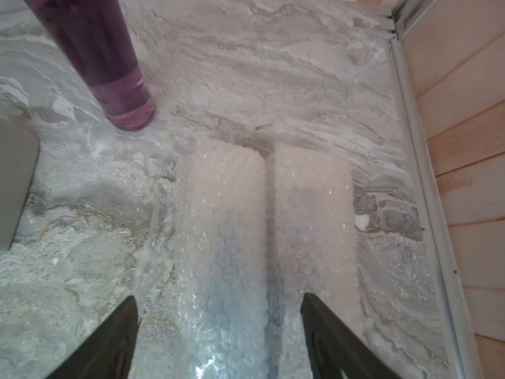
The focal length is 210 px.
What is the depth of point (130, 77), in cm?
19.2
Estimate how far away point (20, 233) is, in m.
0.21
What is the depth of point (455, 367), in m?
0.21
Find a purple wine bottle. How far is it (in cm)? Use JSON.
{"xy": [86, 28], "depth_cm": 14.0}
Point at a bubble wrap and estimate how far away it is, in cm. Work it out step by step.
Location: (315, 236)
Edge pixels: (271, 261), (355, 261)
Size in the image = 355 − 271 = 84 px
Physical size ≈ 6.6 cm
Depth = focal length × physical size / size in the image = 210 × 6.6 / 84 = 16.5 cm
